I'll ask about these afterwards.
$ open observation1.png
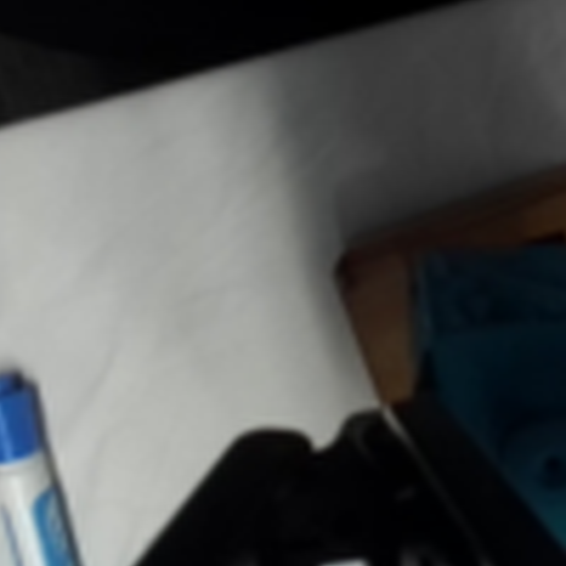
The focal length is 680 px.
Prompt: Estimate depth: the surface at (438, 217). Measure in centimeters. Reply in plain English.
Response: Close to 20.9 cm.

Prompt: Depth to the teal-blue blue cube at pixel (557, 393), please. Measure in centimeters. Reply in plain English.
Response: 12.0 cm from the camera.

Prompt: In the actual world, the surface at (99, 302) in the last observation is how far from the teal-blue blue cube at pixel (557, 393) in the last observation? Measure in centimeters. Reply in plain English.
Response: Estimated: 18.1 cm.

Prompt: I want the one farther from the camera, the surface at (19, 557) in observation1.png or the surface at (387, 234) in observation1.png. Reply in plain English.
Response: That's the surface at (19, 557) in observation1.png.

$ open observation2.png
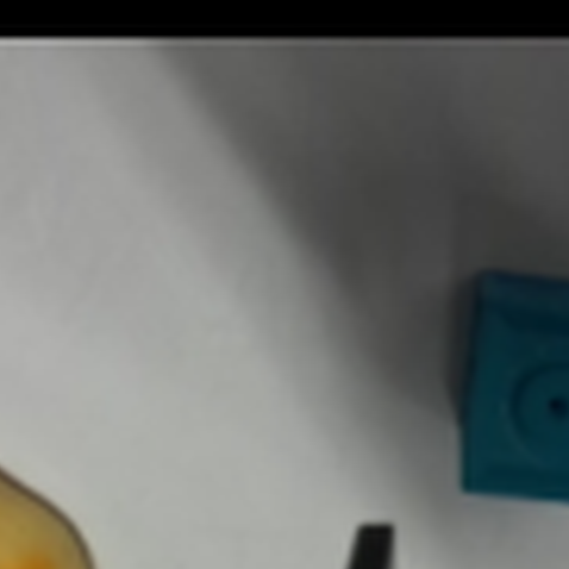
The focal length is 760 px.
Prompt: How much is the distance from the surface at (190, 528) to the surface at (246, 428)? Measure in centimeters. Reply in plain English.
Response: Roughly 4.5 cm in a straight line.

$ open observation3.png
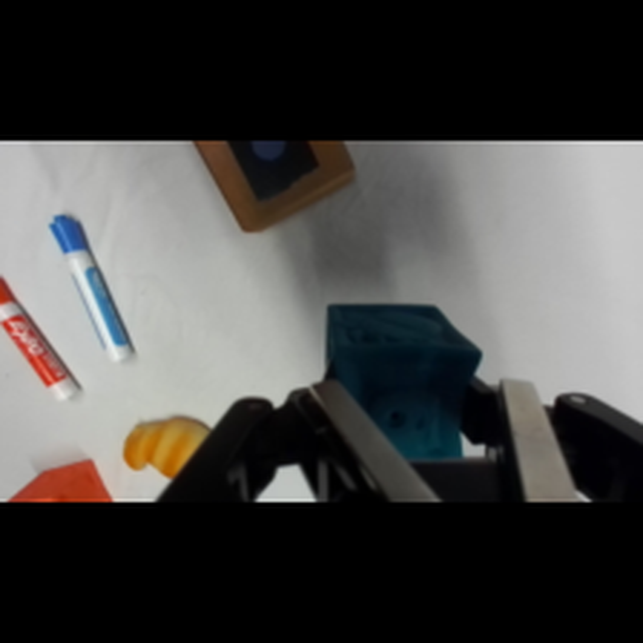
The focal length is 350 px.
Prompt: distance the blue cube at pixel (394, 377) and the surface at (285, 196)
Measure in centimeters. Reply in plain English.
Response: roughly 16.5 cm

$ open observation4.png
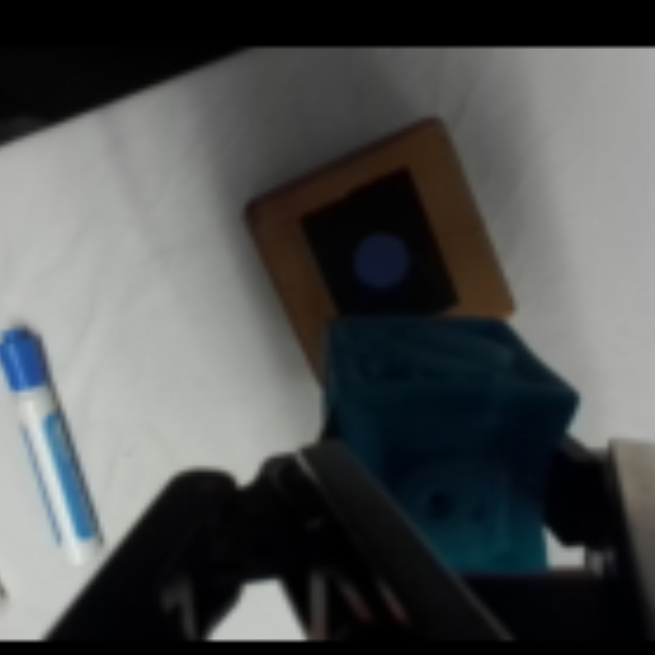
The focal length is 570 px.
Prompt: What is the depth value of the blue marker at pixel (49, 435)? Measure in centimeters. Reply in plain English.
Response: Close to 27.8 cm.

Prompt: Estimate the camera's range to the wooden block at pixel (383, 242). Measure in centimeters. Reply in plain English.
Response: Somewhere near 23.6 cm.

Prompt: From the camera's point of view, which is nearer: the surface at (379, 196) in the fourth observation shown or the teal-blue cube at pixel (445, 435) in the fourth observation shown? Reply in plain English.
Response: It looks like the teal-blue cube at pixel (445, 435) in the fourth observation shown is nearer.

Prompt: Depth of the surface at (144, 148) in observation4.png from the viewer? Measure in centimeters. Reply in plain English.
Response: Estimated at 26.9 cm.

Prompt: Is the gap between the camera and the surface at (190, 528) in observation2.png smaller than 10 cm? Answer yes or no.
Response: no

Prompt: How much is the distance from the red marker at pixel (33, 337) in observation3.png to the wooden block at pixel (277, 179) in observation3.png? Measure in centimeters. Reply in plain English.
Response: approx 25.2 cm

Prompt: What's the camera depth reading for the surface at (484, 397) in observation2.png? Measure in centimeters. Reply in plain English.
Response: About 18.7 cm from the camera.

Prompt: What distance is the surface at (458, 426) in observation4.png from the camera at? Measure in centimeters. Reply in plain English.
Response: Depth: 12.8 cm.

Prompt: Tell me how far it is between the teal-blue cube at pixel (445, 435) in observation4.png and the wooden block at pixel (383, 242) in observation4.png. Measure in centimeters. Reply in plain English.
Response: Roughly 12.2 cm in a straight line.

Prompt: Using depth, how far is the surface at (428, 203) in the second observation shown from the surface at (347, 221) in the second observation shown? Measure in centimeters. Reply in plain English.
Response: Just about 2.6 cm.

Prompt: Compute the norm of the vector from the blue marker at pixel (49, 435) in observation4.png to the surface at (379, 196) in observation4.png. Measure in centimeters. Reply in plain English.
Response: That's roughly 19.6 cm.

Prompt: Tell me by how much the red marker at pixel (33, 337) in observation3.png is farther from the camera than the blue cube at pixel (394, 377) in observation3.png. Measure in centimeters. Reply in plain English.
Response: by 17.0 cm

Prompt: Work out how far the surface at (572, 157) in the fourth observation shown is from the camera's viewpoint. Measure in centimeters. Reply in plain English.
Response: About 26.4 cm.

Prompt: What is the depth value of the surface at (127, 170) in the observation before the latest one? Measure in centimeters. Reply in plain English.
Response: It's 27.3 cm away.

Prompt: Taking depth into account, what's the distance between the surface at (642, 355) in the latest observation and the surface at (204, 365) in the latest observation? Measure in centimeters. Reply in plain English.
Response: Estimated: 21.3 cm.

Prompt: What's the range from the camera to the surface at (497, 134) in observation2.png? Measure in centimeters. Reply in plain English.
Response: 23.1 cm, roughly.

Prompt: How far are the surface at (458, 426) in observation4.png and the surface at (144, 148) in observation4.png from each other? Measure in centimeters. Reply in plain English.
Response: It comes to 21.1 cm.

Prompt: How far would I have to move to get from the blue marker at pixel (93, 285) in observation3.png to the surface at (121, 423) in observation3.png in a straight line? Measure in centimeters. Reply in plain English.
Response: I get 13.2 cm.

